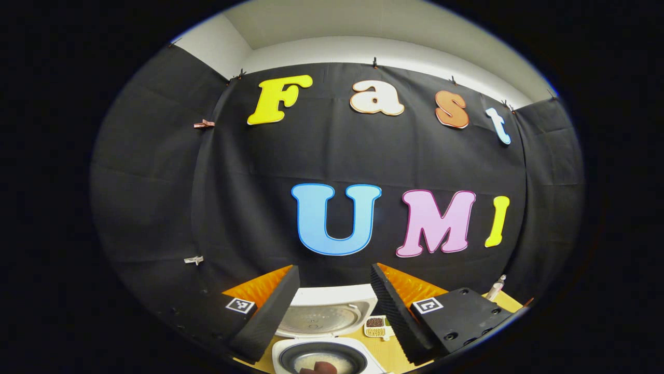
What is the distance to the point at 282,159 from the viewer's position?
0.619 metres

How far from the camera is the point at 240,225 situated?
0.597 metres

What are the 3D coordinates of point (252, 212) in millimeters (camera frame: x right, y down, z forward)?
(-319, 97, 603)

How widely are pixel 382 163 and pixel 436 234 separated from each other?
0.382 metres

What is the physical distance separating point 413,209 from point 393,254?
203 mm

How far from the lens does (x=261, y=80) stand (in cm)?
68.0

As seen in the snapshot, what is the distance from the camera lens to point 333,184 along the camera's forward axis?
597 mm

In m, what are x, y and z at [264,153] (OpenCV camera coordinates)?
(-0.280, -0.174, 0.628)

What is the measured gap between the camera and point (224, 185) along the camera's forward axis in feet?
1.992

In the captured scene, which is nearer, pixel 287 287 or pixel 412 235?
pixel 287 287

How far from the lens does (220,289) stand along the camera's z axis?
537 millimetres

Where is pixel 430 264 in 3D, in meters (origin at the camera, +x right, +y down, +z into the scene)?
(0.397, 0.342, 0.528)

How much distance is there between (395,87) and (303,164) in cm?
62.5

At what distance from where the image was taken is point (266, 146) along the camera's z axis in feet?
2.067

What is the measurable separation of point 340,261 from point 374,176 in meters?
0.376

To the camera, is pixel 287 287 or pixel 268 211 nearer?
pixel 287 287

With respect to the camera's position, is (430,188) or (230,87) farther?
(230,87)

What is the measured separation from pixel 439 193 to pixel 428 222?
5.20 inches

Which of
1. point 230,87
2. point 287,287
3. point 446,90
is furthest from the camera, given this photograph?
point 230,87

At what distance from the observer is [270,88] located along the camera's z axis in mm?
660

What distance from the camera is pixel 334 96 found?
24.91 inches

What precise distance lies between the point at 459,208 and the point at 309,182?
0.610 m

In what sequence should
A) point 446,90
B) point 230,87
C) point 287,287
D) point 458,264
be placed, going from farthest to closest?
point 230,87, point 446,90, point 458,264, point 287,287
